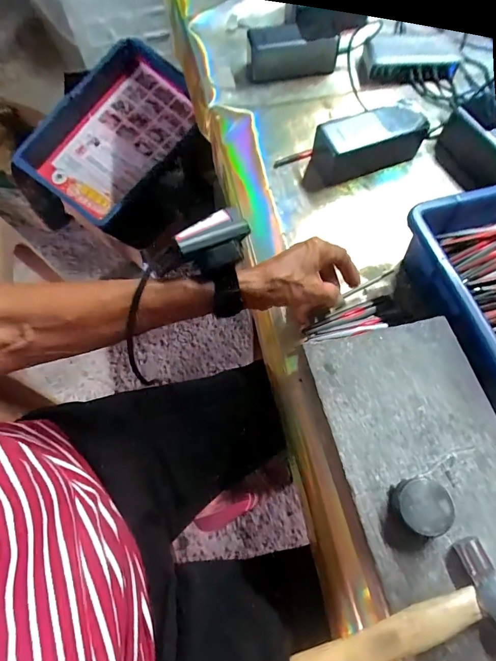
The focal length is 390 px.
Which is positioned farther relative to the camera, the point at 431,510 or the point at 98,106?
the point at 98,106

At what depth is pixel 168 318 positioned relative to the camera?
335 millimetres

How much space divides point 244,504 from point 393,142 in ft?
2.261

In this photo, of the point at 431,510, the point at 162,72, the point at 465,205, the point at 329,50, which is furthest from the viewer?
the point at 162,72

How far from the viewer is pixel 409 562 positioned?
0.922 feet

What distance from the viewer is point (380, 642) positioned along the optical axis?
249 millimetres

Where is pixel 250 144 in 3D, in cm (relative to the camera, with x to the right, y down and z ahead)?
(0.3, -24.9, 52.7)

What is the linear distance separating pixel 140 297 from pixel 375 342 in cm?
20.4

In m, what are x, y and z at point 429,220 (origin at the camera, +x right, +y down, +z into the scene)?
(0.178, -0.108, 0.386)

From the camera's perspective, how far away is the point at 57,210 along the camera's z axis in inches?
39.40

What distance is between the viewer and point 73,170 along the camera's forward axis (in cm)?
95.7

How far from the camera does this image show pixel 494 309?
0.364 m

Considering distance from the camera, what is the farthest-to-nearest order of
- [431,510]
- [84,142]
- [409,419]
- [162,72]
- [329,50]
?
[84,142] > [162,72] > [329,50] > [409,419] > [431,510]

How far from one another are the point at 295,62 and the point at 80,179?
0.644 metres

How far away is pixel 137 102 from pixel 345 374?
919mm

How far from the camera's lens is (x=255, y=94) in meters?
0.566

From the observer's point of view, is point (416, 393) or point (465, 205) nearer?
point (416, 393)

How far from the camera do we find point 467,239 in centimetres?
40.2

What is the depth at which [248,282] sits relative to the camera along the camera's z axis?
0.332m

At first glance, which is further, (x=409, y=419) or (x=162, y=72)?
(x=162, y=72)

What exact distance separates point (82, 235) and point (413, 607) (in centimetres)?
109.2

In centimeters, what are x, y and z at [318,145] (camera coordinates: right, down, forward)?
(8.4, -22.1, 46.9)

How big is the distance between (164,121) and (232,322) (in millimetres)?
565
